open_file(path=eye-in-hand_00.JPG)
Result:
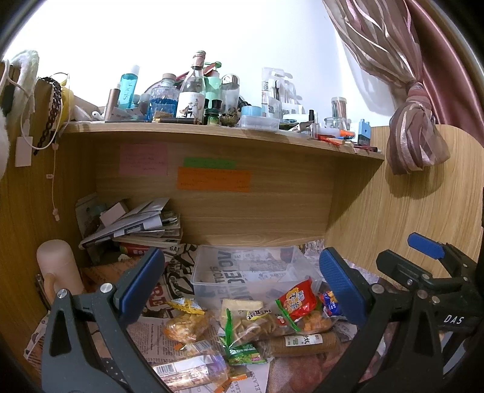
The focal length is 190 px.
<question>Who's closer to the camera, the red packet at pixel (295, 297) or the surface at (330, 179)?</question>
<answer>the red packet at pixel (295, 297)</answer>
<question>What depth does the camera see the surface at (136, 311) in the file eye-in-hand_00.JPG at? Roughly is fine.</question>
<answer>roughly 6 cm</answer>
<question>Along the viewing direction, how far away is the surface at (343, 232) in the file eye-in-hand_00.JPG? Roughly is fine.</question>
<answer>roughly 55 cm</answer>
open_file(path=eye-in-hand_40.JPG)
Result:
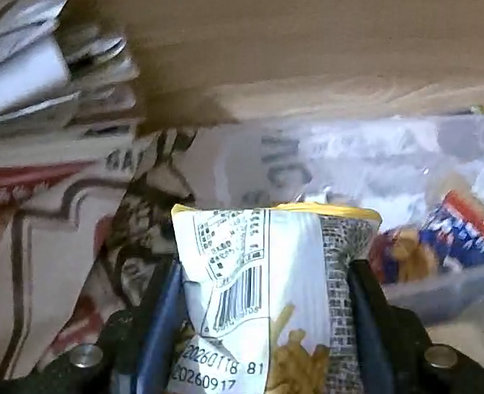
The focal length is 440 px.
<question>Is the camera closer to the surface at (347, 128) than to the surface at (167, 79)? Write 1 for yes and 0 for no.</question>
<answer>0</answer>
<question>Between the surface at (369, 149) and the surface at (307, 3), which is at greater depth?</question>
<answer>the surface at (369, 149)</answer>
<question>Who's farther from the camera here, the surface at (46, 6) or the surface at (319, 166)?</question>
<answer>the surface at (319, 166)</answer>
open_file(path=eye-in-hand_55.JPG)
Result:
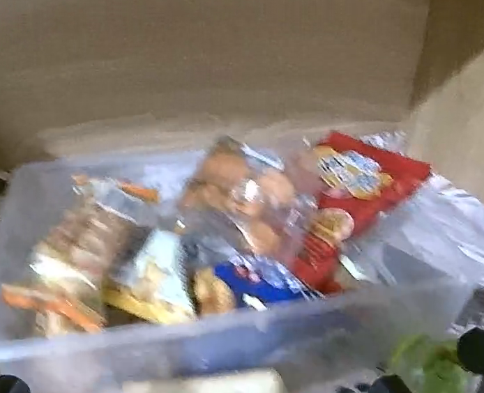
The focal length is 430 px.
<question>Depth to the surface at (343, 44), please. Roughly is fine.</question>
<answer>roughly 44 cm</answer>
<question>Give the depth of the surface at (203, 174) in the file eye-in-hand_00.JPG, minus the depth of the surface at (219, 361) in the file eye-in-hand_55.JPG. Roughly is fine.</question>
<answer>32 cm</answer>
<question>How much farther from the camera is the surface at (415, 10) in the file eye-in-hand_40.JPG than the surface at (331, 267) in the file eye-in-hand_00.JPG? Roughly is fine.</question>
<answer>30 cm</answer>
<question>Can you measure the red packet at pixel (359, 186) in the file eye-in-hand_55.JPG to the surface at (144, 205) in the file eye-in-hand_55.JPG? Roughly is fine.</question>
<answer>roughly 14 cm</answer>
